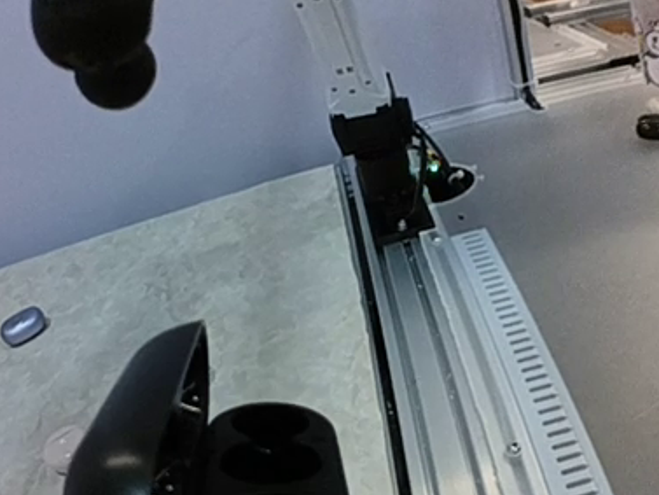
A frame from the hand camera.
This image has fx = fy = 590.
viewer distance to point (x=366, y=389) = 471 millimeters
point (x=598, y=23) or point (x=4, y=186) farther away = Point (x=598, y=23)
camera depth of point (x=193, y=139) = 878 millimeters
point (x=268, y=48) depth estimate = 815 millimeters
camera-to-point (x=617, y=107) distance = 762 millimeters
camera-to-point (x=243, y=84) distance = 840 millimeters
